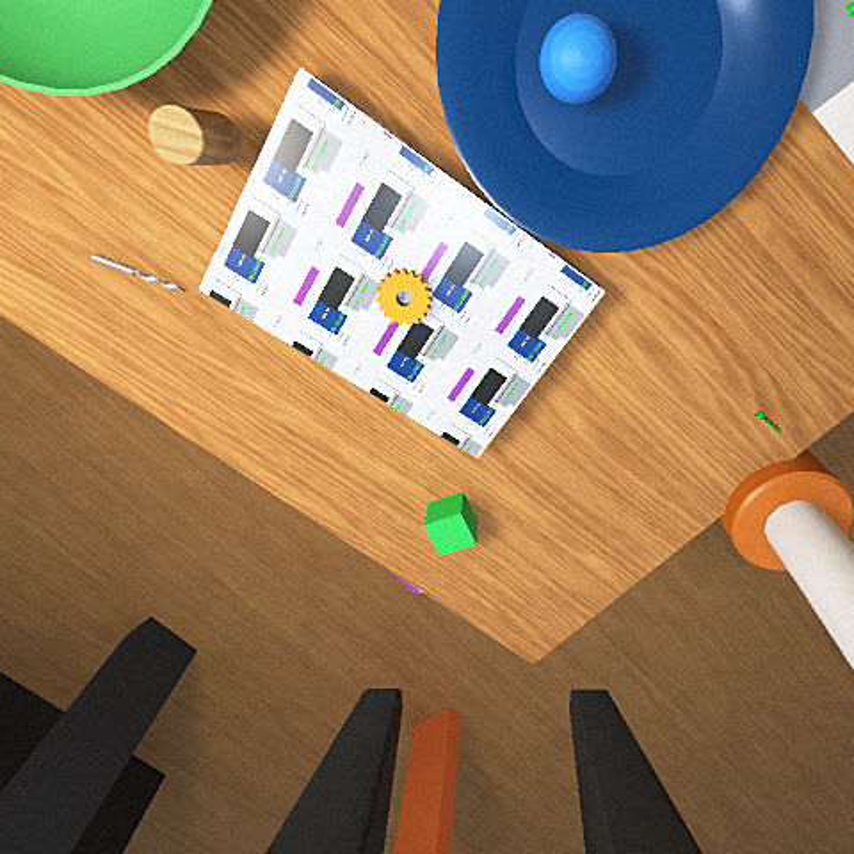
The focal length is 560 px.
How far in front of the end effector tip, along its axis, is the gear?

Looks like 27 cm.

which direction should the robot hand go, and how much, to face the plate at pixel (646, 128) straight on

Slide 9 cm to the right and 11 cm up.

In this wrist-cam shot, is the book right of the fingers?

No

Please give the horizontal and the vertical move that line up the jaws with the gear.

Adjust 6 cm to the left and 2 cm up.

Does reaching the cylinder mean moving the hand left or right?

That's left.

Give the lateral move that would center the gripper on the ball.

4 cm to the right, approximately.

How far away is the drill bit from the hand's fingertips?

Looks like 38 cm.

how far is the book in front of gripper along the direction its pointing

Around 27 cm forward.

